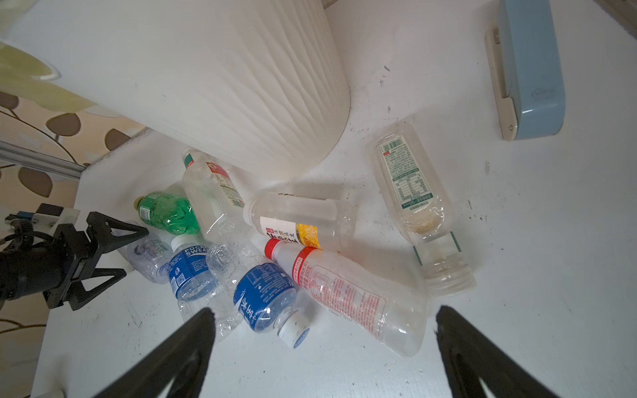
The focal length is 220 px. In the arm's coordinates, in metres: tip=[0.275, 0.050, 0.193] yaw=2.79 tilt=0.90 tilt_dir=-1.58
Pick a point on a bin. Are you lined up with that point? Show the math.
Bin: pixel (241, 86)
Going straight down, the gripper lands at: (377, 299)
Error right in the picture ≈ -0.078 m
Error up in the picture ≈ 0.157 m
Picture right, in the arm's axes = (cos(yaw), sin(yaw)) = (cos(2.79), sin(2.79)) = (-0.939, 0.344)
Picture up, in the arm's axes = (-sin(yaw), cos(yaw)) = (-0.344, -0.939)
Move = error right × picture right + error up × picture up = -0.078 × (-0.939, 0.344) + 0.157 × (-0.344, -0.939) = (0.019, -0.174) m
Target = tip + move = (0.275, 0.050) + (0.019, -0.174) = (0.294, -0.124) m
Distance to move = √(0.019² + (-0.174)²) = 0.175 m
Lined up (within 0.02 m)? 0.175 ≥ 0.02, so no
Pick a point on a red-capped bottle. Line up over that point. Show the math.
Red-capped bottle: pixel (341, 292)
Going straight down, the gripper lands at: (377, 299)
Error right in the picture ≈ -0.034 m
Error up in the picture ≈ 0.005 m
Picture right, in the arm's axes = (cos(yaw), sin(yaw)) = (cos(2.79), sin(2.79)) = (-0.939, 0.344)
Picture up, in the arm's axes = (-sin(yaw), cos(yaw)) = (-0.344, -0.939)
Move = error right × picture right + error up × picture up = -0.034 × (-0.939, 0.344) + 0.005 × (-0.344, -0.939) = (0.030, -0.016) m
Target = tip + move = (0.275, 0.050) + (0.030, -0.016) = (0.305, 0.034) m
Distance to move = √(0.030² + (-0.016)²) = 0.034 m
Lined up before moving (within 0.02 m)? 0.034 ≥ 0.02, so no
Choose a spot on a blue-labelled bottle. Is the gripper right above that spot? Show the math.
Blue-labelled bottle: pixel (265, 300)
Going straight down, the gripper lands at: (377, 299)
Error right in the picture ≈ -0.122 m
Error up in the picture ≈ -0.003 m
Picture right, in the arm's axes = (cos(yaw), sin(yaw)) = (cos(2.79), sin(2.79)) = (-0.939, 0.344)
Picture up, in the arm's axes = (-sin(yaw), cos(yaw)) = (-0.344, -0.939)
Move = error right × picture right + error up × picture up = -0.122 × (-0.939, 0.344) + (-0.003) × (-0.344, -0.939) = (0.116, -0.039) m
Target = tip + move = (0.275, 0.050) + (0.116, -0.039) = (0.391, 0.011) m
Distance to move = √(0.116² + (-0.039)²) = 0.122 m
Lined up (within 0.02 m)? 0.122 ≥ 0.02, so no
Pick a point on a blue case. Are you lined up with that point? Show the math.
Blue case: pixel (530, 68)
Going straight down, the gripper lands at: (377, 299)
Error right in the picture ≈ 0.159 m
Error up in the picture ≈ 0.188 m
Picture right, in the arm's axes = (cos(yaw), sin(yaw)) = (cos(2.79), sin(2.79)) = (-0.939, 0.344)
Picture up, in the arm's axes = (-sin(yaw), cos(yaw)) = (-0.344, -0.939)
Move = error right × picture right + error up × picture up = 0.159 × (-0.939, 0.344) + 0.188 × (-0.344, -0.939) = (-0.214, -0.122) m
Target = tip + move = (0.275, 0.050) + (-0.214, -0.122) = (0.061, -0.072) m
Distance to move = √((-0.214)² + (-0.122)²) = 0.246 m
Lined up (within 0.02 m)? 0.246 ≥ 0.02, so no
